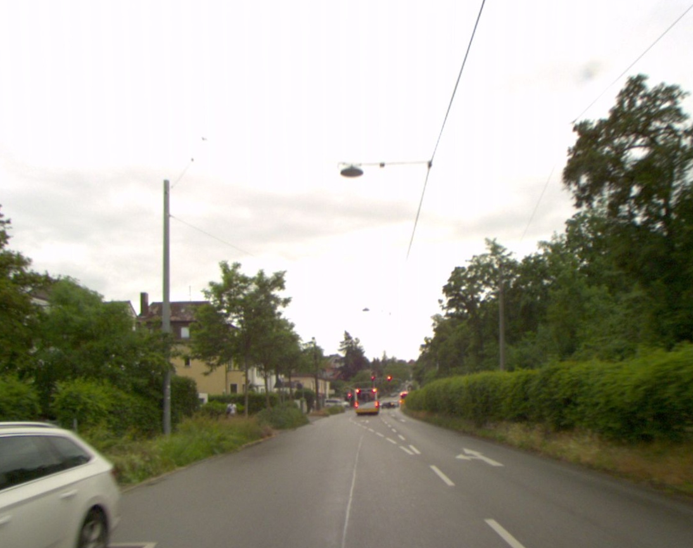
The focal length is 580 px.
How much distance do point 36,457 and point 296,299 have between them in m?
22.5

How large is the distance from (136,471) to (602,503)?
8839 millimetres

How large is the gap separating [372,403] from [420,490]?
55.5 meters

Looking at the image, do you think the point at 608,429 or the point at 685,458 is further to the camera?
the point at 608,429

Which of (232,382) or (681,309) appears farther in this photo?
(232,382)

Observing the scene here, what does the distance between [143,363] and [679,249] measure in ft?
63.5

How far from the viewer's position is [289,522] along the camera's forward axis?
24.7 ft

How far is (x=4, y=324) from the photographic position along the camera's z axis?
2040 cm

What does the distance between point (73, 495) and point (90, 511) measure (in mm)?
216

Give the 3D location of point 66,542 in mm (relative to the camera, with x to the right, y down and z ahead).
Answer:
(-2311, 2173, 4390)

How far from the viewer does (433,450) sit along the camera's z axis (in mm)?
17725

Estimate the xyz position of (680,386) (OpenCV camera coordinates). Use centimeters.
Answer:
(522, 174, 881)

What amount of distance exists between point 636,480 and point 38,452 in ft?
31.6

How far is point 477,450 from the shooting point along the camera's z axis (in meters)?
17.8

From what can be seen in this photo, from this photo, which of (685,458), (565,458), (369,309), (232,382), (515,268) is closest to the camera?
(685,458)

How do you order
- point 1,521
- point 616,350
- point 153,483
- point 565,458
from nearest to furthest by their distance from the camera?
point 1,521, point 153,483, point 565,458, point 616,350

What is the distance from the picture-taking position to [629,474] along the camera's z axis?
10.0 m

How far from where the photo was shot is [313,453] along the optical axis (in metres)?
17.4

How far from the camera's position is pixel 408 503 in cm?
868

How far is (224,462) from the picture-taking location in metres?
15.5

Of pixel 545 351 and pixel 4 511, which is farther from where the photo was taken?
pixel 545 351

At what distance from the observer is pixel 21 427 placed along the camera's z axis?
1415cm

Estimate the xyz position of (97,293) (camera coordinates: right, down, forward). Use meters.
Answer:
(-10.02, 0.83, 23.62)
